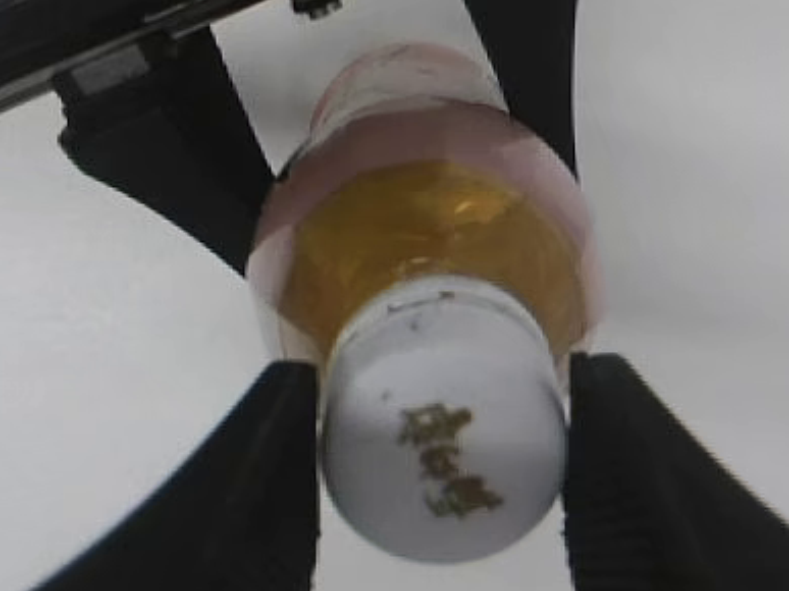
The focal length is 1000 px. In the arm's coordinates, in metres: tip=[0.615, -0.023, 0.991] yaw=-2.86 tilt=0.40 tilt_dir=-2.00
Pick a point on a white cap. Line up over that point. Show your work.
White cap: at (445, 447)
Going straight down, the gripper lands at: (450, 429)
Error right in the picture: about -0.003 m
Error up in the picture: about 0.001 m
Picture right, in the arm's axes = (cos(yaw), sin(yaw)) = (cos(-2.86), sin(-2.86)) = (-0.961, -0.278)
Picture up, in the arm's axes = (-sin(yaw), cos(yaw)) = (0.278, -0.961)
Move = error right * picture right + error up * picture up = -0.003 * (-0.961, -0.278) + 0.001 * (0.278, -0.961) = (0.003, 0.000) m
New position = tip + move = (0.615, -0.023) + (0.003, 0.000) = (0.618, -0.023) m
Distance to move = sqrt(0.003^2 + 0.000^2) = 0.003 m
Lined up to begin with (within 0.02 m)? 0.003 < 0.02, so yes
